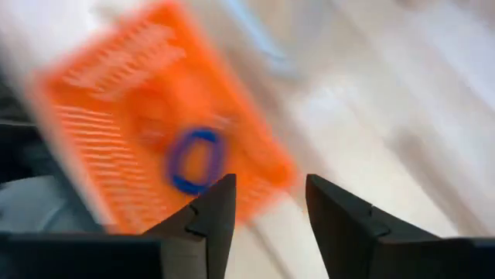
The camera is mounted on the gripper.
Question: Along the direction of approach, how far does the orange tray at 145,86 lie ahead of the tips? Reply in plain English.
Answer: Something like 12.3 centimetres.

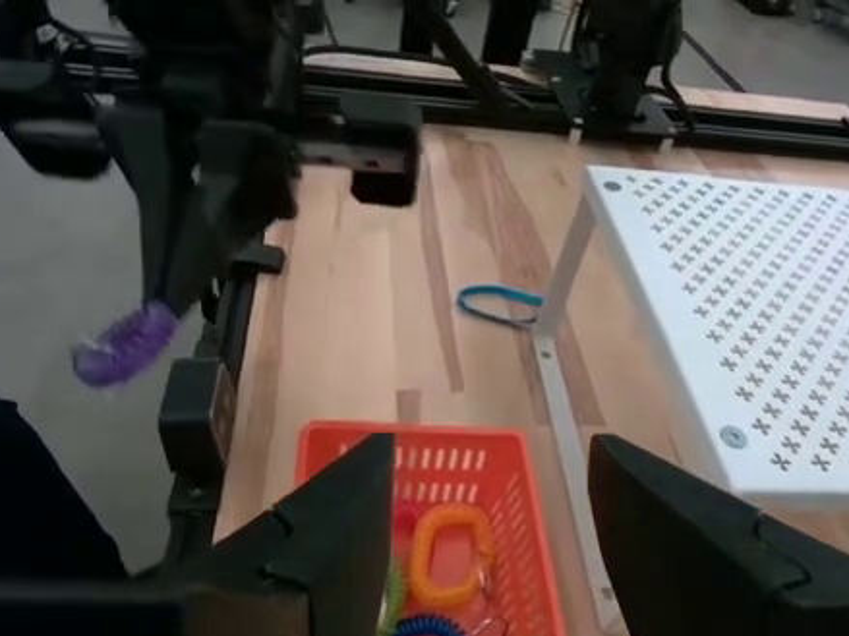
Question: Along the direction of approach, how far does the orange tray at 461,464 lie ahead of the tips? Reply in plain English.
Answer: Something like 18.8 centimetres.

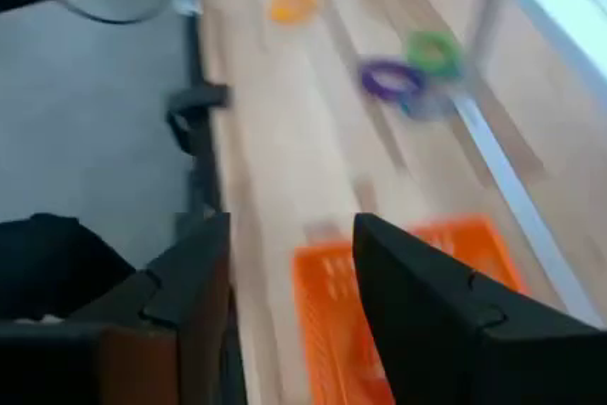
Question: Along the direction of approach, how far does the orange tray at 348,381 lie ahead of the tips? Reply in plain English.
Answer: Something like 10.5 centimetres.

